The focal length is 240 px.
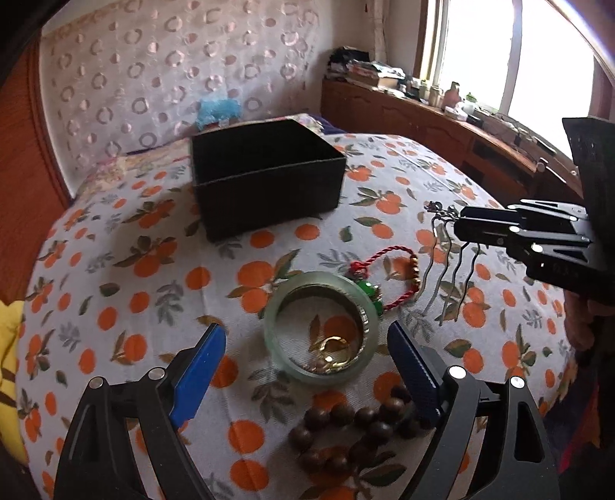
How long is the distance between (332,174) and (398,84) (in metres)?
1.855

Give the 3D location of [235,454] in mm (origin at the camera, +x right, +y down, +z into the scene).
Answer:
(-39, 104, 92)

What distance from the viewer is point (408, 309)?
0.159m

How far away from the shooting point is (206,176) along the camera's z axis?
245 millimetres

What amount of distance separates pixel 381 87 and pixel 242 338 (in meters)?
1.860

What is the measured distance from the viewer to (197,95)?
1405 mm

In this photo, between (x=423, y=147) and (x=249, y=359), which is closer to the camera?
(x=249, y=359)

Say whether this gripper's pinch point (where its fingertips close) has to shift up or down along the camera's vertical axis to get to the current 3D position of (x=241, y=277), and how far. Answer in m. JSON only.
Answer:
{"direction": "up", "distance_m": 0.024}

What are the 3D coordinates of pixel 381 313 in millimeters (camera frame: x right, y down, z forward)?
(51, 35, 154)

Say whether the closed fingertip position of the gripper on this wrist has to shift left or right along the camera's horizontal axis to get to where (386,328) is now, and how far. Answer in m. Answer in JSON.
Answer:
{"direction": "right", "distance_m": 0.054}

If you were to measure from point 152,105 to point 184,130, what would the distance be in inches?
15.31

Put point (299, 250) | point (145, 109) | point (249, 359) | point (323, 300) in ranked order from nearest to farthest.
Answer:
point (249, 359)
point (323, 300)
point (299, 250)
point (145, 109)

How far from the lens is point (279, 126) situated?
0.251 meters

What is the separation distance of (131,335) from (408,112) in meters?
1.647

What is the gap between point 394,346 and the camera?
0.100m

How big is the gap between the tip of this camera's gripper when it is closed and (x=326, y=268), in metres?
0.060

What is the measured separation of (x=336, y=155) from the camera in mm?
196

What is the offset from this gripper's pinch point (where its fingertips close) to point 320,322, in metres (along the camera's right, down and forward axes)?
(0.009, 0.004, 0.020)

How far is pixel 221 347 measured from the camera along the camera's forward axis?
104 millimetres

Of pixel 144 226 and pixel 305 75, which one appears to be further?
pixel 305 75

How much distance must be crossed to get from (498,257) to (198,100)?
2103 millimetres

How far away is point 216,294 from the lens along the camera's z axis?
158 mm

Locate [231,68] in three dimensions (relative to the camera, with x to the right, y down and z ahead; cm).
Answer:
(-60.9, -156.1, 135.9)

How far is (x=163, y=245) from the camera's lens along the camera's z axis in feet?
0.605

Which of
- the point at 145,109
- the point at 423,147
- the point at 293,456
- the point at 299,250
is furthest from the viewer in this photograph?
the point at 145,109

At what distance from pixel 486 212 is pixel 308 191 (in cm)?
15.4

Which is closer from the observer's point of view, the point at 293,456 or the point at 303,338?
the point at 293,456
